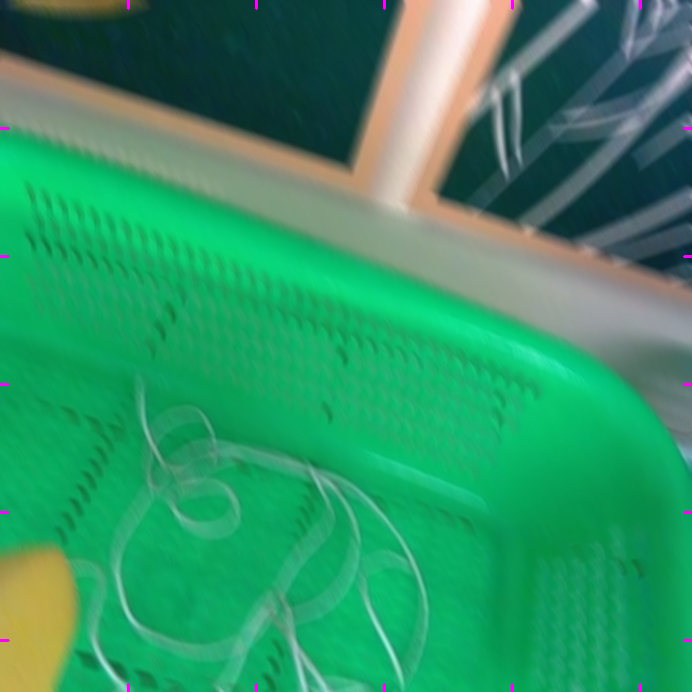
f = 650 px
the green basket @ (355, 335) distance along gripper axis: 20 centimetres
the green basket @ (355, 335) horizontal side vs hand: Left
